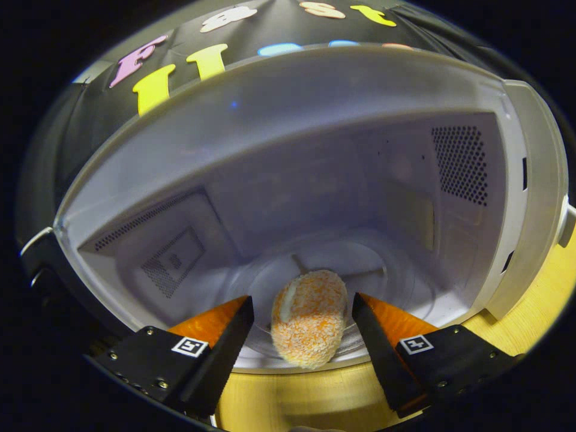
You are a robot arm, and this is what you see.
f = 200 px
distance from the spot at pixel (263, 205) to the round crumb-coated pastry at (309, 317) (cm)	24.6
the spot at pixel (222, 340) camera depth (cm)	7.9
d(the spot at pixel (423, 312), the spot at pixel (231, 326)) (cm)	16.0
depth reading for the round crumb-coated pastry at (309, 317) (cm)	11.5
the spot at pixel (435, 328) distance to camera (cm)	6.6
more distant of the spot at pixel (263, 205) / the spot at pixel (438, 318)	spot at pixel (263, 205)
